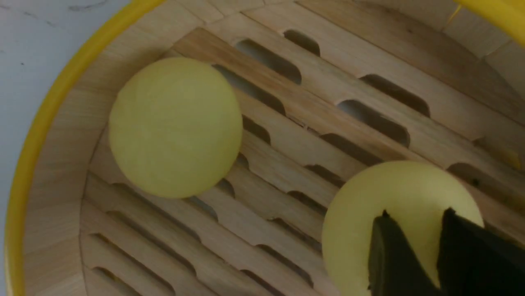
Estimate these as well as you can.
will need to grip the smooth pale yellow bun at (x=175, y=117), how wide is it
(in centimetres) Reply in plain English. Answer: Somewhere near 5.4cm.
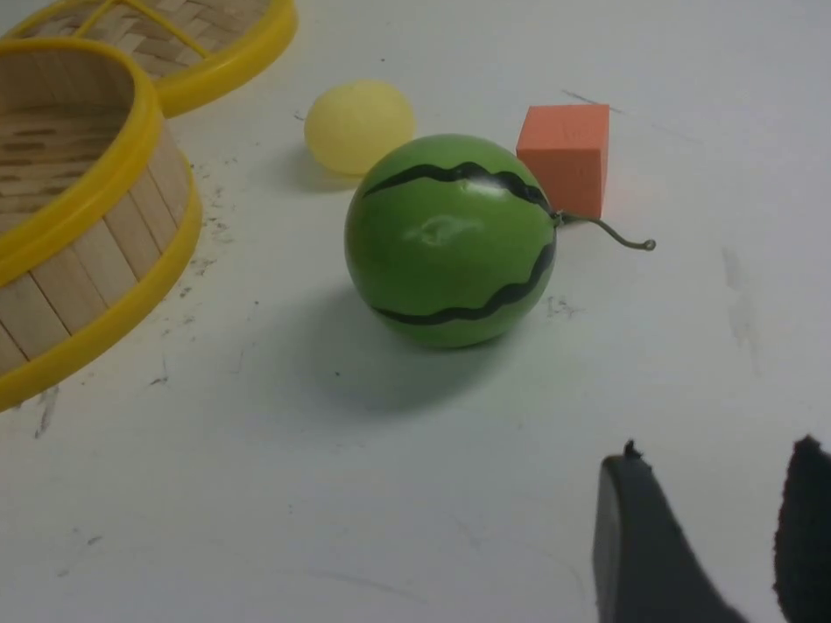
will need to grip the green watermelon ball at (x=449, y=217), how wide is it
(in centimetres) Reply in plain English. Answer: Somewhere near 7.1cm.
